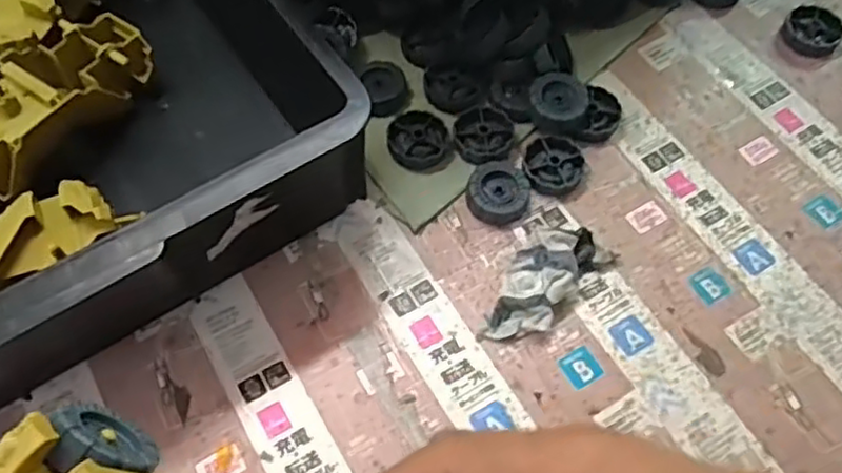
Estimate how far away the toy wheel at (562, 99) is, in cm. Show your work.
Opposite edges: (559, 72), (560, 134)
True size ≈ 4.1 cm
Apparent size = sqrt((560 - 559)^2 + (134 - 72)^2) = 62 px
Focal length ≈ 710 px
Depth = focal length * true size / apparent size = 710 * 4.1 / 62 = 47.0 cm
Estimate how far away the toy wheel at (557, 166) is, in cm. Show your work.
Opposite edges: (522, 165), (585, 165)
True size ≈ 4.0 cm
Apparent size = 585 - 522 = 63 px
Depth = focal length * true size / apparent size = 710 * 4.0 / 63 = 45.1 cm
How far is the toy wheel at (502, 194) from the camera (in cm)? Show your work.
Opposite edges: (497, 161), (497, 227)
True size ≈ 4.1 cm
Apparent size = 227 - 161 = 66 px
Depth = focal length * true size / apparent size = 710 * 4.1 / 66 = 44.1 cm
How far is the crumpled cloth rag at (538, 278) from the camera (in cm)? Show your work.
Opposite edges: (588, 229), (483, 338)
True size ≈ 8.7 cm
Apparent size = sqrt((588 - 483)^2 + (338 - 229)^2) = 151 px
Depth = focal length * true size / apparent size = 710 * 8.7 / 151 = 40.9 cm
